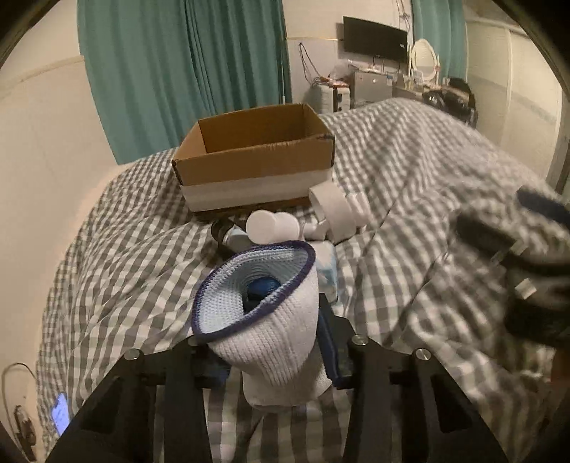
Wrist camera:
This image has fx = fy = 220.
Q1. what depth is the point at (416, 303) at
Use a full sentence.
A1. The camera sees the point at (416, 303) at a depth of 5.7 inches.

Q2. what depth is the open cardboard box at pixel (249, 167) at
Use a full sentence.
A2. The camera sees the open cardboard box at pixel (249, 167) at a depth of 10.6 inches.

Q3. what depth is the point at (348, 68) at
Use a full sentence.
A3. The camera sees the point at (348, 68) at a depth of 59.9 inches.

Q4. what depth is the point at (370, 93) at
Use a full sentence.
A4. The camera sees the point at (370, 93) at a depth of 60.1 inches.

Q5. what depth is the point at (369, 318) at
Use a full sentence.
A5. The camera sees the point at (369, 318) at a depth of 6.1 inches.

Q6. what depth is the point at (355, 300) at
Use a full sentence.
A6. The camera sees the point at (355, 300) at a depth of 6.8 inches.

